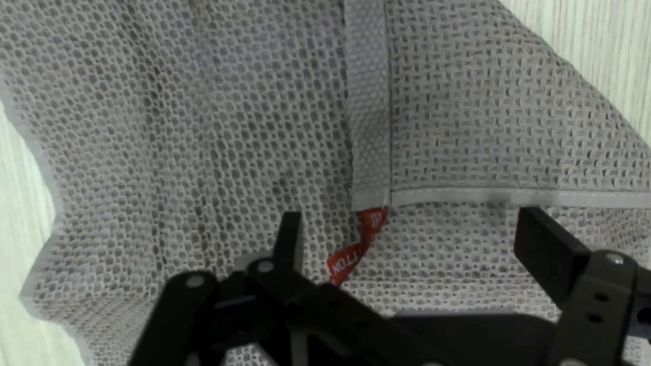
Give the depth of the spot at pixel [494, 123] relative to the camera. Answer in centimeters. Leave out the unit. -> 16.5
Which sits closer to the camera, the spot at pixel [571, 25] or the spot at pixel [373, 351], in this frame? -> spot at pixel [373, 351]
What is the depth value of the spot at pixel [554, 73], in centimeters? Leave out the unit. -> 15.9
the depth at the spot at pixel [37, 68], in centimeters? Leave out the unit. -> 18.7
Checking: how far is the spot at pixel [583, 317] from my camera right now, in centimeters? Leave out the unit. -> 8.2
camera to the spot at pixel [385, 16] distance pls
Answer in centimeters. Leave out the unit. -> 16.1
